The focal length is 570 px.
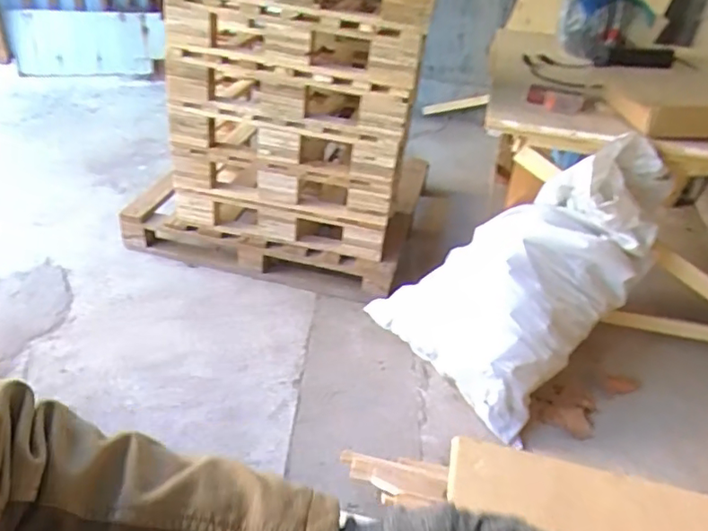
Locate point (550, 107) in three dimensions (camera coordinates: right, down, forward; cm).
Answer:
(52.7, -42.4, 152.9)

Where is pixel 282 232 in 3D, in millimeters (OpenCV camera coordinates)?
(-230, -105, 1829)

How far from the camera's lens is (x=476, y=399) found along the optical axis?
1348mm

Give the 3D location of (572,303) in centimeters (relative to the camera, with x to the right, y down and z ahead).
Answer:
(51.8, 9.0, 135.0)

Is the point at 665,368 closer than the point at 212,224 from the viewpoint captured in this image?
Yes

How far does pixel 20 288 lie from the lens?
1.67m

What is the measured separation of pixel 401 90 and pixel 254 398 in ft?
2.95

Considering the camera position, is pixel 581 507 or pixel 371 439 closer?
pixel 581 507

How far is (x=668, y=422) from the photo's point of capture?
149.6 cm

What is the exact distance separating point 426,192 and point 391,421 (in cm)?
145.0

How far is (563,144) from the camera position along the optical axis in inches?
58.25

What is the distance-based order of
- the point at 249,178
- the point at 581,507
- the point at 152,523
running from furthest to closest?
the point at 249,178 > the point at 581,507 > the point at 152,523

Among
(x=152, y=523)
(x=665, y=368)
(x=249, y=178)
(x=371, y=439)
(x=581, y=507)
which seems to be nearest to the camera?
(x=152, y=523)

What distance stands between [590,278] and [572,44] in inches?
43.47

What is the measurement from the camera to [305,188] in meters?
1.74

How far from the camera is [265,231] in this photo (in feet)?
6.11

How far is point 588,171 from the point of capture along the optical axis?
140.8 centimetres

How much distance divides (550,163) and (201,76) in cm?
99.2

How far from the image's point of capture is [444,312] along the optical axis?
1.44m

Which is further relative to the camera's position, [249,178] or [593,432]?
[249,178]

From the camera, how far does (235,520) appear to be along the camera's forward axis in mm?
332

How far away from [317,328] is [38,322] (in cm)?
77.6

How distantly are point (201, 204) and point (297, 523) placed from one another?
64.15 inches
